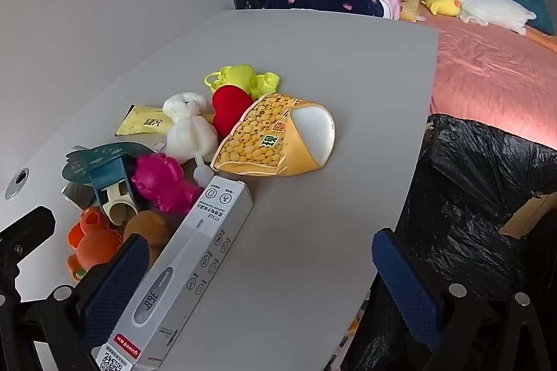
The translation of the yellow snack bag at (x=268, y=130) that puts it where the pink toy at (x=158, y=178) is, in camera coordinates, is 8 cm left, 4 cm down and 4 cm back.
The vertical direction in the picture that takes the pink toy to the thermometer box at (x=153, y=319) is down.
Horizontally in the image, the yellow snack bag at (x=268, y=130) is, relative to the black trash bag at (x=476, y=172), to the left.
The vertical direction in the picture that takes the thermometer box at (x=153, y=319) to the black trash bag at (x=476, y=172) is up.
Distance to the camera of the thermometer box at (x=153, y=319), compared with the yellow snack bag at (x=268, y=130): closer.
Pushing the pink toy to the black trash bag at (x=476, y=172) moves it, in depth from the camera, farther
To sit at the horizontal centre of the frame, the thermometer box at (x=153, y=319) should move right.
